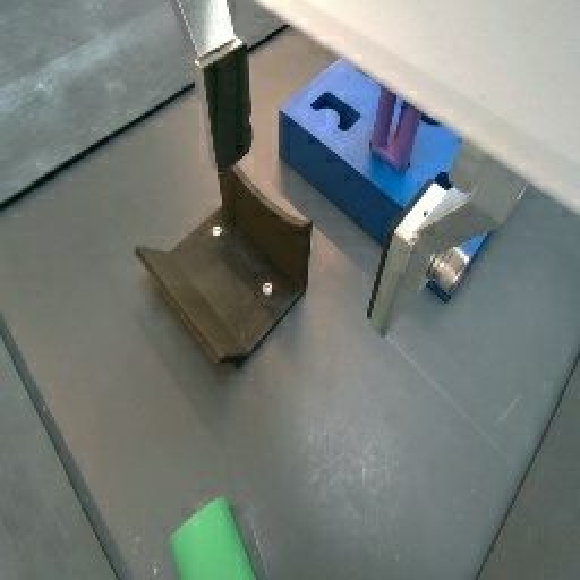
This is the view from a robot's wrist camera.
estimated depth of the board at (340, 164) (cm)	36.0
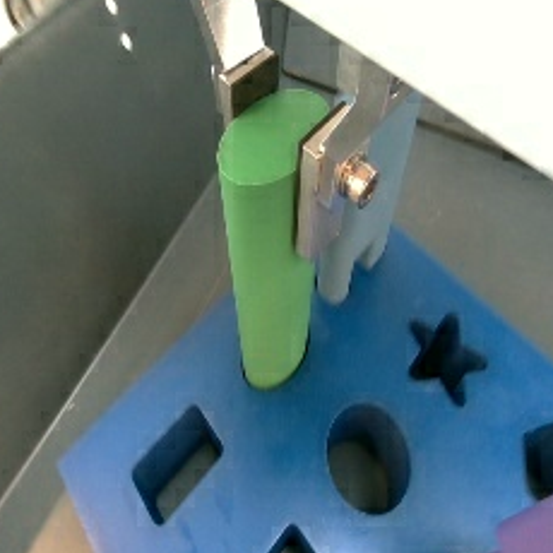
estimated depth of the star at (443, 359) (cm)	24.1
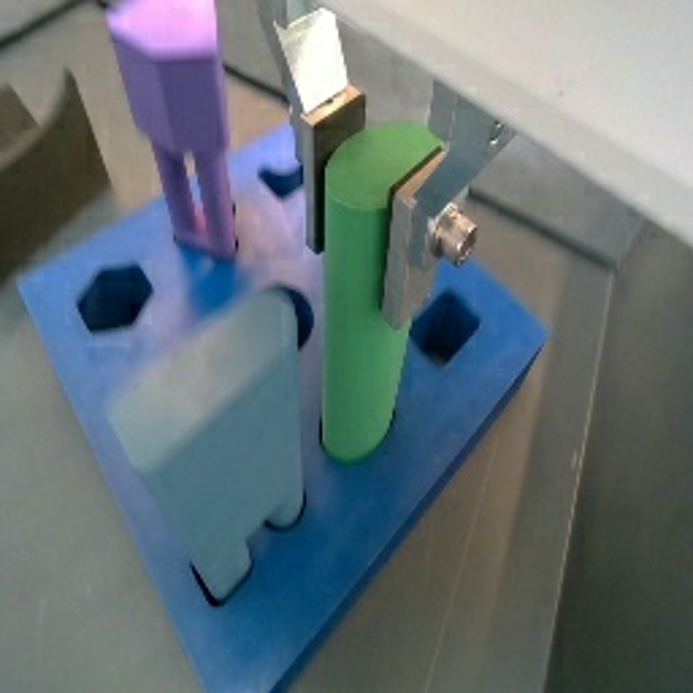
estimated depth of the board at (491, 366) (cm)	24.5
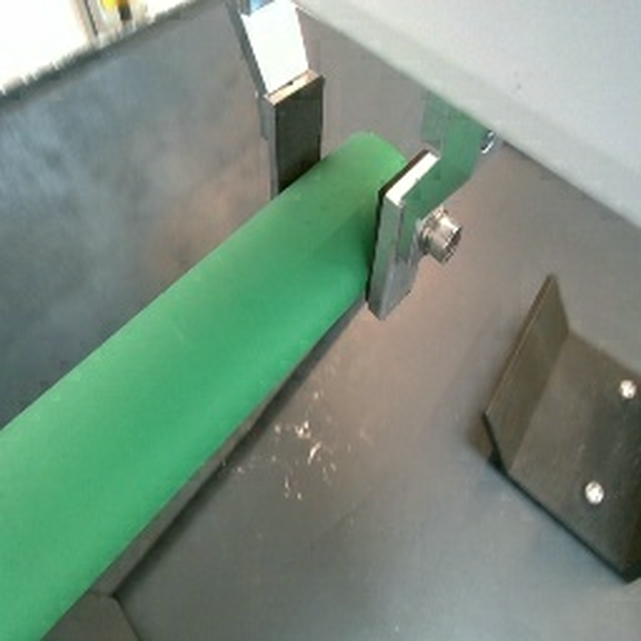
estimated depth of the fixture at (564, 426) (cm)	27.4
